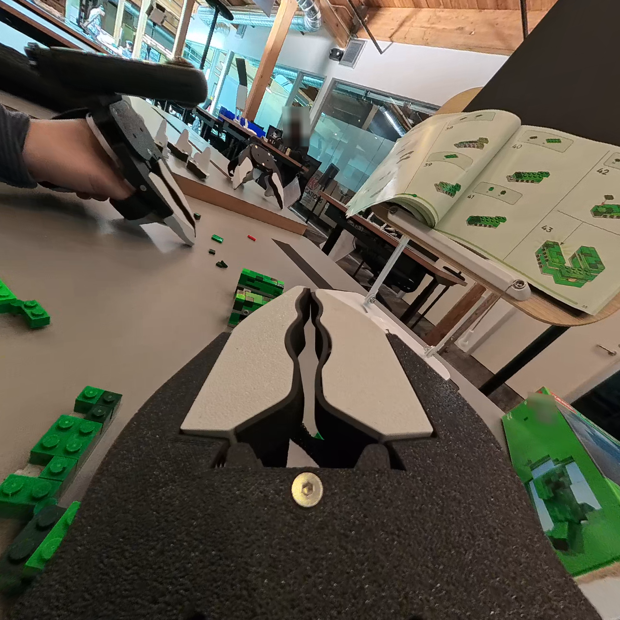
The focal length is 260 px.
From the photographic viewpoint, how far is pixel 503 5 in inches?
120.57

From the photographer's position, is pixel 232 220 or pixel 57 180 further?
pixel 232 220

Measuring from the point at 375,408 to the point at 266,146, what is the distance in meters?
3.476

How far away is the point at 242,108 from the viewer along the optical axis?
309.8 cm

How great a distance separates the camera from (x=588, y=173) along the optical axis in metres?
0.294

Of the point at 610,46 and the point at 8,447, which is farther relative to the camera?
the point at 610,46

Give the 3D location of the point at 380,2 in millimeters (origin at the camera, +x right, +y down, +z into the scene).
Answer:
(1116, -4870, 4114)

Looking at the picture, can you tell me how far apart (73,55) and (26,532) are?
1.018 ft

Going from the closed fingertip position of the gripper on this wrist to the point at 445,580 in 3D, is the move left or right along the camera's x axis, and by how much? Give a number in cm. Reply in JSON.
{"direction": "right", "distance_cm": 2.0}

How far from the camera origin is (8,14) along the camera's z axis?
1.562m

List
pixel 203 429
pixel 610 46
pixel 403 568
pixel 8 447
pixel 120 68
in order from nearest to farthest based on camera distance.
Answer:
1. pixel 403 568
2. pixel 203 429
3. pixel 8 447
4. pixel 120 68
5. pixel 610 46

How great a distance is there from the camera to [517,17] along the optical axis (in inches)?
118.18

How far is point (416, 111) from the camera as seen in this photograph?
395.3cm

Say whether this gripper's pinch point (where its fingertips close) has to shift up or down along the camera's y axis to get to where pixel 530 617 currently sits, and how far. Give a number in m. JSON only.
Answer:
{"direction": "down", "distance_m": 0.053}

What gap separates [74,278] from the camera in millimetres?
198

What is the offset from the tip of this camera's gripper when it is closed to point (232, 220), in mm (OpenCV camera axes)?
(-153, -167, 372)

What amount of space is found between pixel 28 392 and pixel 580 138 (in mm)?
547

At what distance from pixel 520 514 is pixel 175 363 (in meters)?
0.190

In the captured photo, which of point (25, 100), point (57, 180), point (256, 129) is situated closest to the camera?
point (57, 180)

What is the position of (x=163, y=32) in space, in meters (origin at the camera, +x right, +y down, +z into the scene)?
(-2.708, -5.126, 4.799)

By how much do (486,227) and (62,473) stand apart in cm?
41.9

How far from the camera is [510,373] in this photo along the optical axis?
4.076 feet

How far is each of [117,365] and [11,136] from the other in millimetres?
216

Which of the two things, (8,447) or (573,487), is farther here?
(573,487)

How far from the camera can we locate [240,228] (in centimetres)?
50.1

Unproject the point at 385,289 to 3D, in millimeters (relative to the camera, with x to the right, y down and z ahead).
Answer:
(1145, -311, 3949)

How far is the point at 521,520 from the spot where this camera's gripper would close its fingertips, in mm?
114
